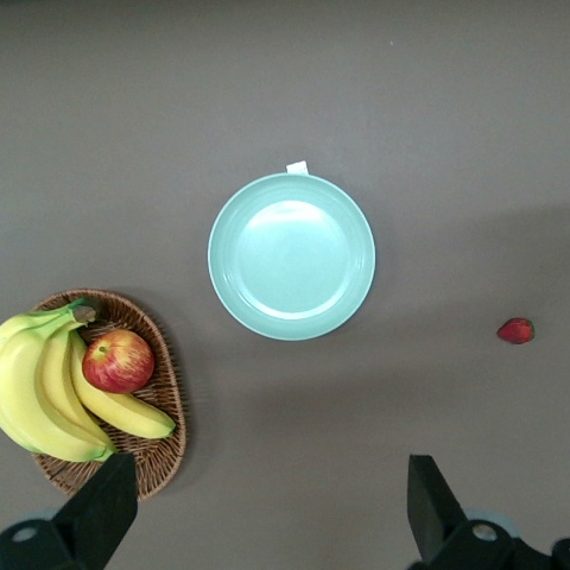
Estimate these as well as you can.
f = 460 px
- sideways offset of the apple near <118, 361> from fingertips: left: 0.20m
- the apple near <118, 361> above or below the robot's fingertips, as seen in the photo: above
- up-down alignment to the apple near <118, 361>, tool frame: down: 0.05m
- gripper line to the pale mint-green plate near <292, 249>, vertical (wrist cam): up: 0.08m
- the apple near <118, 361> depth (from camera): 0.52m
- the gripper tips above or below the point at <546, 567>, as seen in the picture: above
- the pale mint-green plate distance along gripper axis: 0.40m
